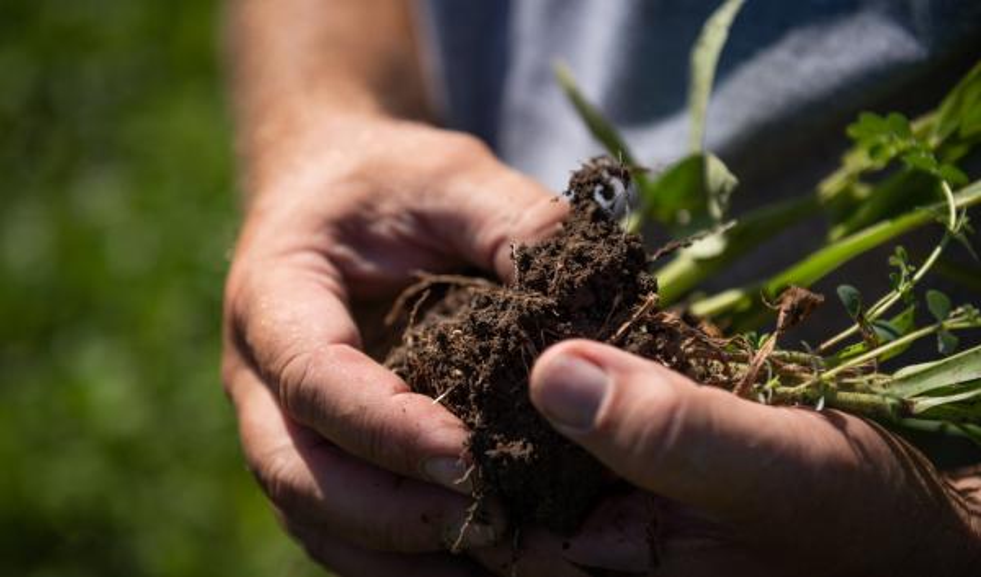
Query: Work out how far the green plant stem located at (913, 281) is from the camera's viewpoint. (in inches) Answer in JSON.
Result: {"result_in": 14.8}
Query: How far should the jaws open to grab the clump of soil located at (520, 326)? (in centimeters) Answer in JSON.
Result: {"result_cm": 8.5}
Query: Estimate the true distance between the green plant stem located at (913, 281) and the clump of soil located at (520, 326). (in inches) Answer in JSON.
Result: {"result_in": 4.0}
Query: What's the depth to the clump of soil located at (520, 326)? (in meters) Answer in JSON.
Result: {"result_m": 0.371}
